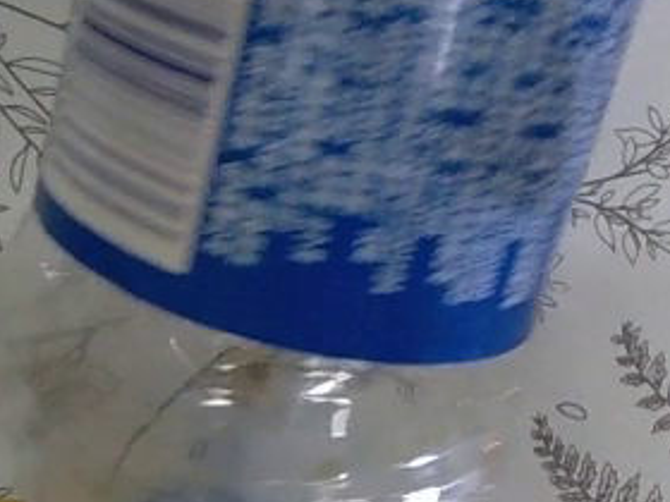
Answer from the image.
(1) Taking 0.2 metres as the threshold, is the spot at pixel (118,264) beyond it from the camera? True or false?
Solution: False
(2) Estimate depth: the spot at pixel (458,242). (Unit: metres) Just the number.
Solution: 0.085
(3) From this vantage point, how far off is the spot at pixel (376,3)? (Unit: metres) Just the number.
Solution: 0.073
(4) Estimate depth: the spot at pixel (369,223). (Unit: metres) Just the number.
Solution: 0.080
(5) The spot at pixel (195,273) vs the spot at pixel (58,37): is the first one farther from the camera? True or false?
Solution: False
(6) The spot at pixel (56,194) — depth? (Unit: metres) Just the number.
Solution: 0.088
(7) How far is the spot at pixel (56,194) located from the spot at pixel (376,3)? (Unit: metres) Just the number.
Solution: 0.036
